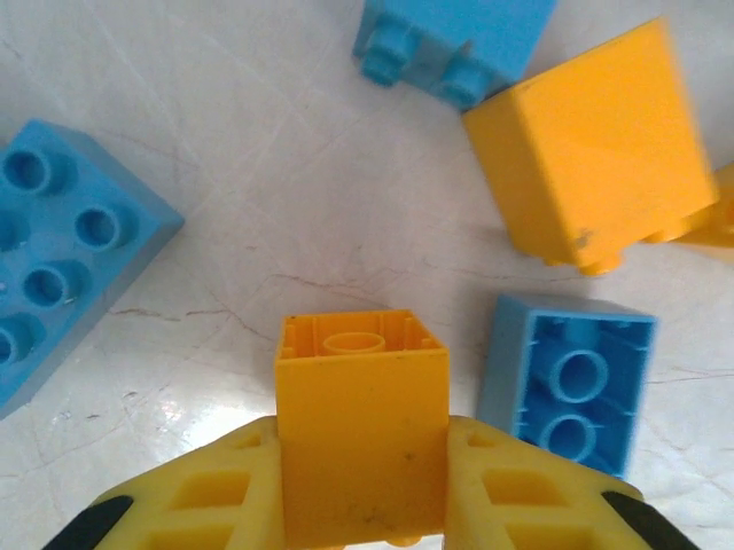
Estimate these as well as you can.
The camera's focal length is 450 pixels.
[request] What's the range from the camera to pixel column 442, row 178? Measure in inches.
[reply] That's 4.6 in.
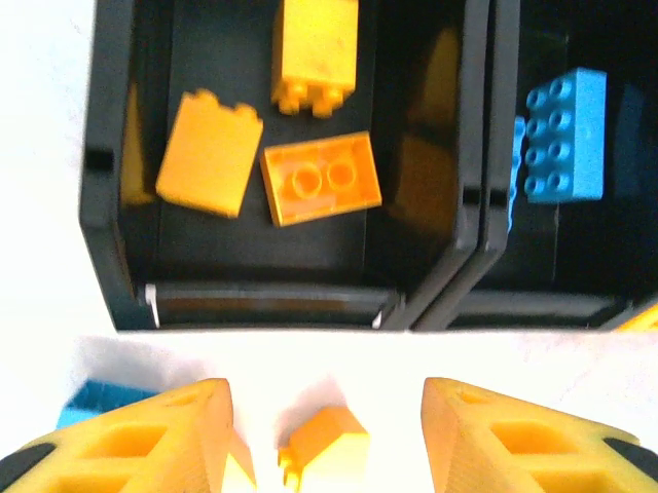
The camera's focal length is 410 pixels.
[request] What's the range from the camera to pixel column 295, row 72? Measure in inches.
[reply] That's 6.3 in.
